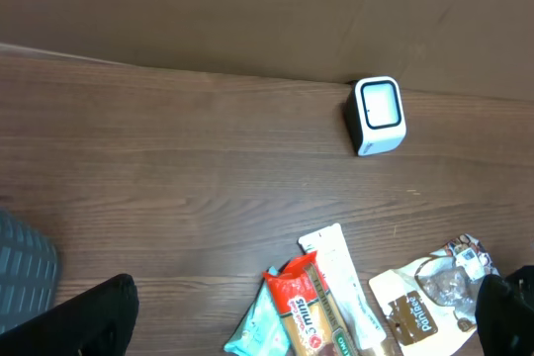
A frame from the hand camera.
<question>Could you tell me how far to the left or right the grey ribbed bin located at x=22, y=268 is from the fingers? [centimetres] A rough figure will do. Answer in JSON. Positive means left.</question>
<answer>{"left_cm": 31}</answer>
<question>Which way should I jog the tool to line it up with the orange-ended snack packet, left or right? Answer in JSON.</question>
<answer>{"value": "right"}</answer>
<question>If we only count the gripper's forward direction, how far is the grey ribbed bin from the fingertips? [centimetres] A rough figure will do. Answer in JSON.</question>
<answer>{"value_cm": 20}</answer>
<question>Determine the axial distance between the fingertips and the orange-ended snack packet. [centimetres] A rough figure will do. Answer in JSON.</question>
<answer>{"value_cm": 25}</answer>
